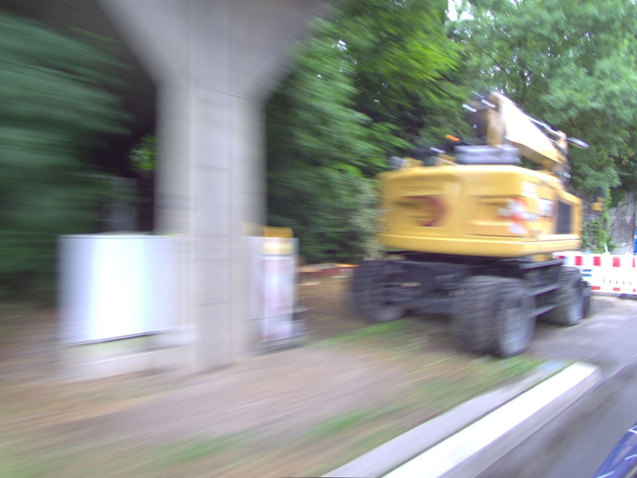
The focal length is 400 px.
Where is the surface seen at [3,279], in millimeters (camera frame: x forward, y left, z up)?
(5808, 4566, -559)

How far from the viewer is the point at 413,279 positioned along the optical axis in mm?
6084

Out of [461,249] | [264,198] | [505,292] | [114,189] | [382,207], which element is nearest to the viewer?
[505,292]

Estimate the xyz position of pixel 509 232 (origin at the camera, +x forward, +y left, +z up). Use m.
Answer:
(5.31, -2.60, 0.08)

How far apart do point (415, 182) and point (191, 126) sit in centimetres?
332

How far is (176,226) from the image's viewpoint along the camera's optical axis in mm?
4458

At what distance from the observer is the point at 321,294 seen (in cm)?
796

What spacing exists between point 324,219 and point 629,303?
7078 millimetres

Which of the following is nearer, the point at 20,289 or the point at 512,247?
the point at 512,247

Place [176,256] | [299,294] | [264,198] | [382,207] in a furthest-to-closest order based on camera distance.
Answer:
[264,198] > [299,294] > [382,207] > [176,256]

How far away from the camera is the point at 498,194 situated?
533cm

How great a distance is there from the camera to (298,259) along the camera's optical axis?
960cm

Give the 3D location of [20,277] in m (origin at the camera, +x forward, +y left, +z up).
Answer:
(6.43, 4.79, -0.60)

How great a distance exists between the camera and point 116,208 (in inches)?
294

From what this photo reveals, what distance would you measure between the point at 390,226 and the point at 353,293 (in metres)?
1.24

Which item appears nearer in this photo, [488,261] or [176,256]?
[176,256]

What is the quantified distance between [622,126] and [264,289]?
18.3 metres

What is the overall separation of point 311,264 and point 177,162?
613cm

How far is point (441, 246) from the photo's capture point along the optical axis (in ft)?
18.5

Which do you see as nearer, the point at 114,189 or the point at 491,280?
the point at 491,280

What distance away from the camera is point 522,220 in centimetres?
529

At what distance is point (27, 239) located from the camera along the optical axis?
508cm

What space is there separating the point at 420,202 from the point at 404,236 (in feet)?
1.80
